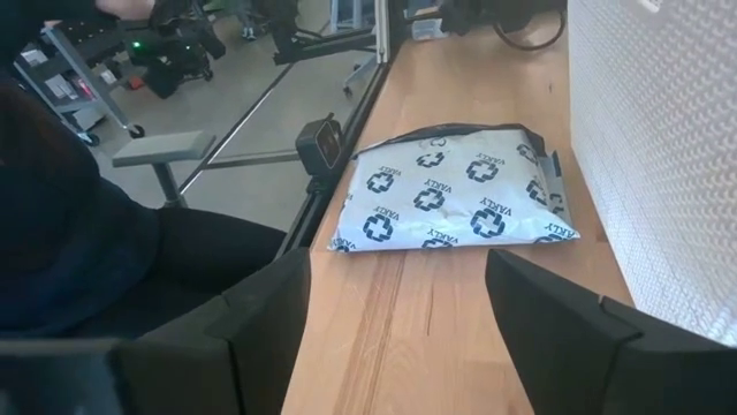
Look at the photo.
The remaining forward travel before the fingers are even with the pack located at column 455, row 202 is 17.0 cm.
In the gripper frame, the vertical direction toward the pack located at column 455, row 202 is down.
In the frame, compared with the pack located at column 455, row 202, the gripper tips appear lower.
